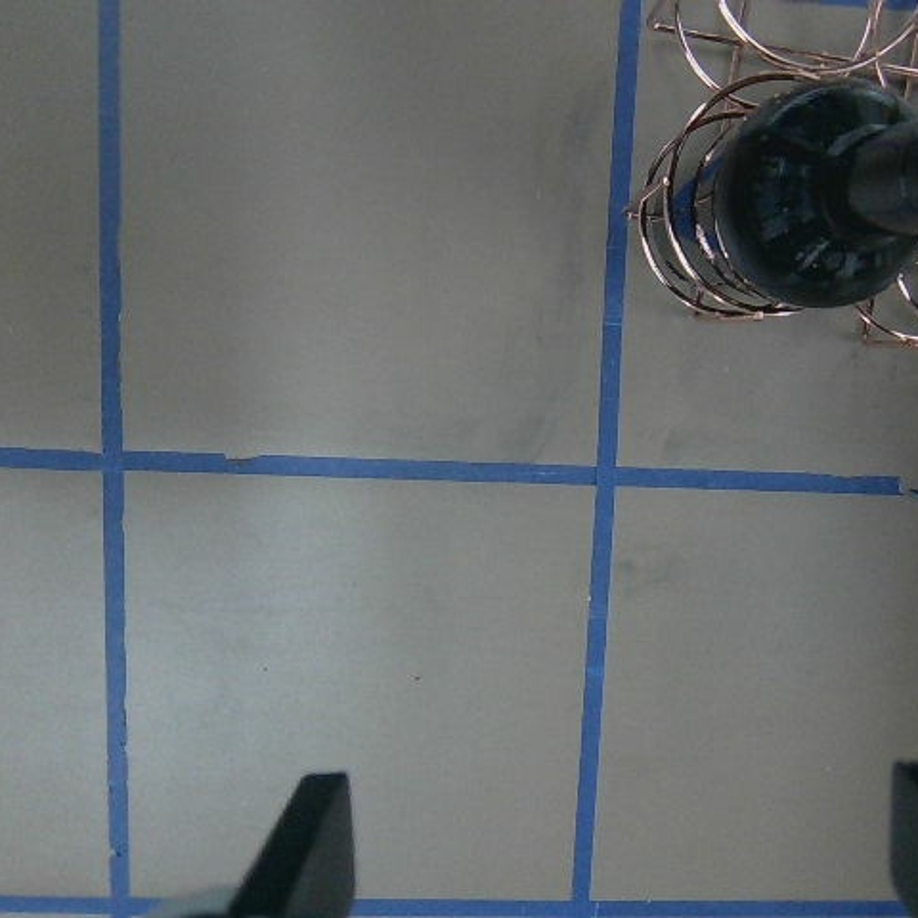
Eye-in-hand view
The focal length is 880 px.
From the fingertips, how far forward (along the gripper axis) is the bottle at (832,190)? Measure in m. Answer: Roughly 0.102 meters.
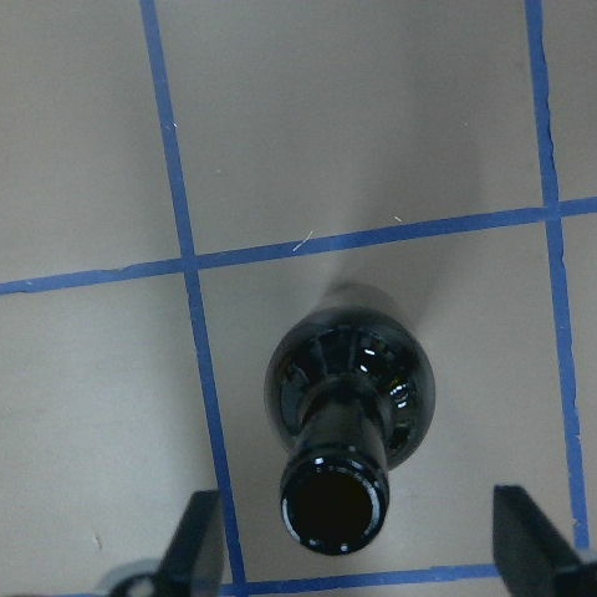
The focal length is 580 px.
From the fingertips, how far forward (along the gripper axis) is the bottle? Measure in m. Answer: Roughly 0.050 meters.
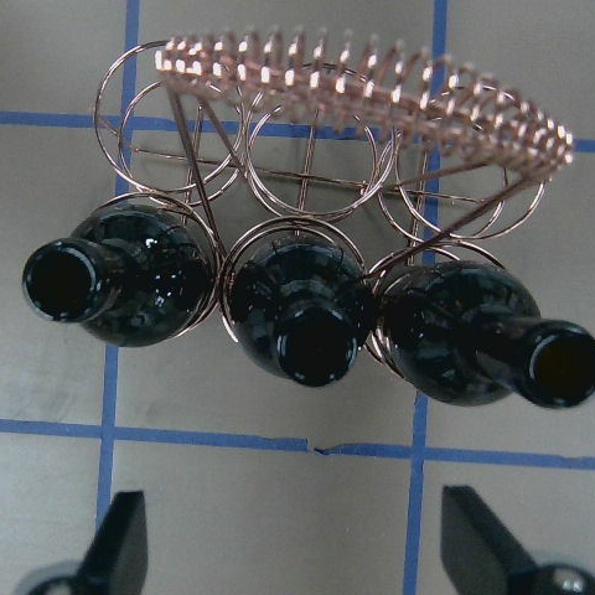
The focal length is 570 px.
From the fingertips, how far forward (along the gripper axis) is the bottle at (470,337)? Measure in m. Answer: Roughly 0.085 meters.
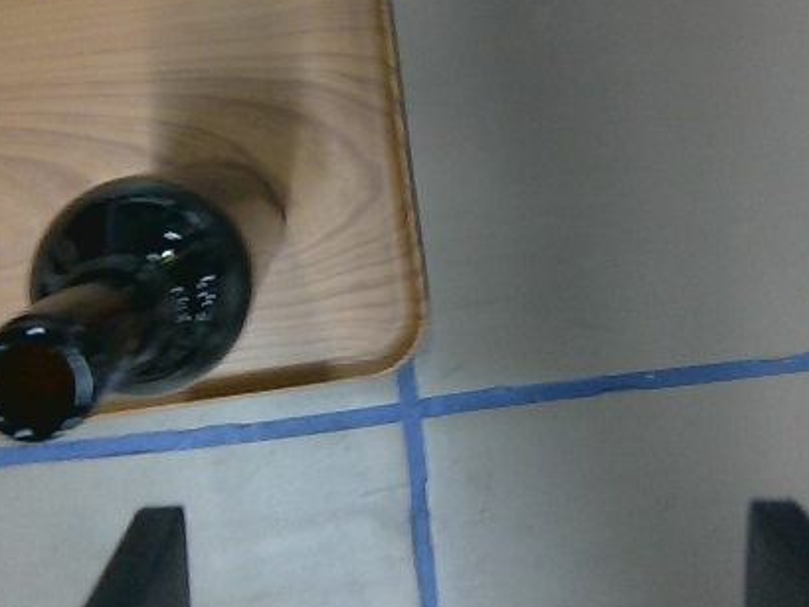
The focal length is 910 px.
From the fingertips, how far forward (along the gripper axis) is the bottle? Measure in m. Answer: Roughly 0.159 meters.
